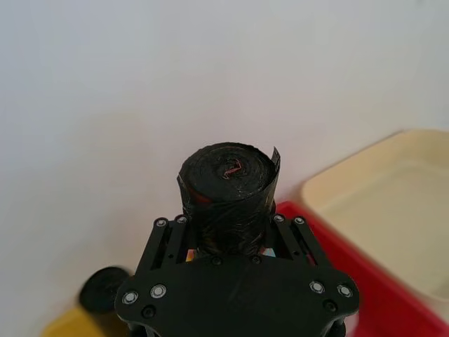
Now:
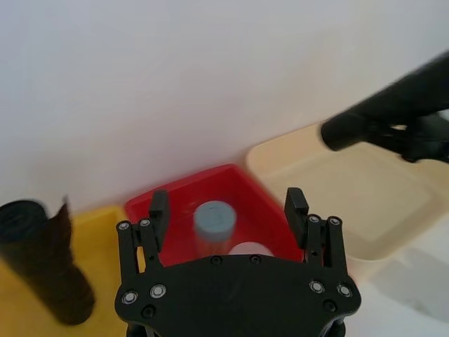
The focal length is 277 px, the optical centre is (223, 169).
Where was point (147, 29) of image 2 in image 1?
[248, 59]
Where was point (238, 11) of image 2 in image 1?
[329, 28]
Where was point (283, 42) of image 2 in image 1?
[371, 52]
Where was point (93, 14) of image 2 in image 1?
[204, 53]
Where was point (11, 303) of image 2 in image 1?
hidden
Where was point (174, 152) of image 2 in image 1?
hidden
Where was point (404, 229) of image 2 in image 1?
out of view
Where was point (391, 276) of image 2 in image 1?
out of view
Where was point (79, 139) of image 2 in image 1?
hidden
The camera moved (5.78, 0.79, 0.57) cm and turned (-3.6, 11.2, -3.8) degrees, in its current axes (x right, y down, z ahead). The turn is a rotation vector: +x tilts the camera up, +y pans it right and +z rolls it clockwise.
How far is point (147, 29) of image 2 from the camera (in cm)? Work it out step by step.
Match in image 1: (248, 59)
Lens distortion: small
Without the rotation = (248, 59) rotated by (3.6, -11.2, 3.8) degrees = (202, 39)
Disparity in x = 202 - 147 = 55 px
Pixels from centre = 202 - 223 = -21 px
Depth = (focal length * move right - pixels from centre * move ahead) / disparity = (277 * 5.78 - (-21) * 0.57) / 55 = (1601.06 - (-11.97)) / 55 = 1613.03 / 55 = 29.3 cm
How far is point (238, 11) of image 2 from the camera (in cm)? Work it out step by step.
Match in image 1: (329, 28)
Lens distortion: small
Without the rotation = (329, 28) rotated by (3.6, -11.2, 3.8) degrees = (282, 20)
Disparity in x = 282 - 238 = 44 px
Pixels from centre = 282 - 223 = 59 px
Depth = (focal length * move right - pixels from centre * move ahead) / disparity = (277 * 5.78 - 59 * 0.57) / 44 = (1601.06 - 33.63) / 44 = 1567.43 / 44 = 35.6 cm
